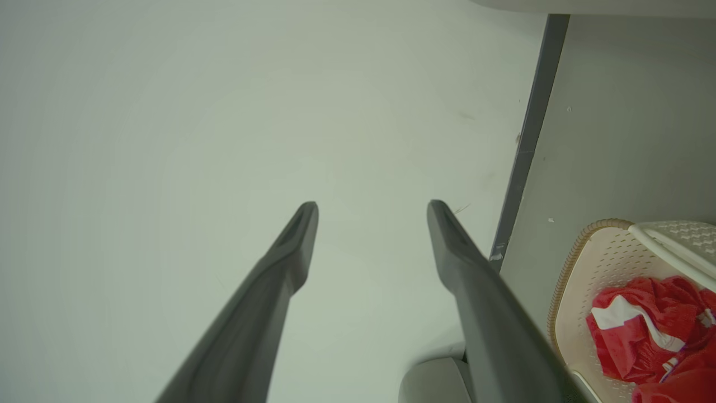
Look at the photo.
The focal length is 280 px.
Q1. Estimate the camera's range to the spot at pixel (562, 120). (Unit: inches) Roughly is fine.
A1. 20 in

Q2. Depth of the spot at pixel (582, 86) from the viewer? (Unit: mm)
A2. 470 mm

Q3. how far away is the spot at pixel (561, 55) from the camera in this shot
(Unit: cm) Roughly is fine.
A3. 48 cm

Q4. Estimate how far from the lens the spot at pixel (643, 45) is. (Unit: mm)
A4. 362 mm

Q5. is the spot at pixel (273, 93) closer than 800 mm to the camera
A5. Yes

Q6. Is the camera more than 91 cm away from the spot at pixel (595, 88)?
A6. No

